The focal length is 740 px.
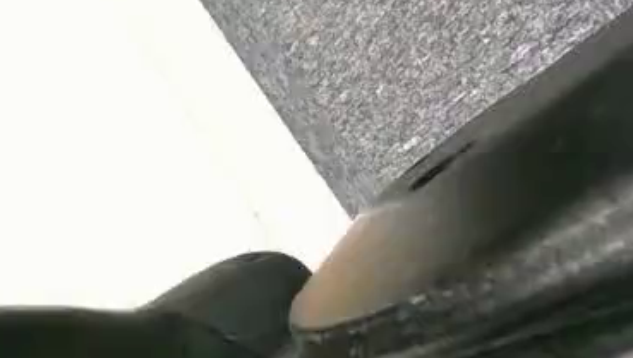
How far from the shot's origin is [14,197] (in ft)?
2.139

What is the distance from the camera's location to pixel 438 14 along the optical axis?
557 millimetres

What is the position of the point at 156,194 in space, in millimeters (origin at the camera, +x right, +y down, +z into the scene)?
(-151, 13, 710)

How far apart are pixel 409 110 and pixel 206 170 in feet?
0.743

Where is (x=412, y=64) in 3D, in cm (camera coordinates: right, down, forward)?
(7.9, -9.5, 59.8)

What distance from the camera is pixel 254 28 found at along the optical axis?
71.9 centimetres

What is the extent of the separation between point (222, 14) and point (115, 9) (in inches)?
4.46

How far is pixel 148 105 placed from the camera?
2.425 feet

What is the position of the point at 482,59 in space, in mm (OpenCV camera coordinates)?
(126, -91, 547)

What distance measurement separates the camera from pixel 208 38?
2.442ft

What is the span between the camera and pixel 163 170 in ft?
2.366

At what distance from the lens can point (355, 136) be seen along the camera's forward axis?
27.07 inches

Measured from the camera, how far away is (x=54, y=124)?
2.268 feet

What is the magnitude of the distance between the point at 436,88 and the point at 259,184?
0.228 metres

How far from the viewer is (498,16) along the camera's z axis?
0.519 metres

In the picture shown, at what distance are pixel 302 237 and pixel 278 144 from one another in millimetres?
95

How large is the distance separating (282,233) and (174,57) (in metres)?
0.211
